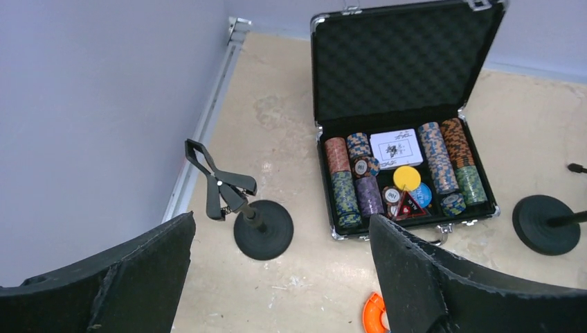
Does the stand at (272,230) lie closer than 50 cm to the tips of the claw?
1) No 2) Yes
2
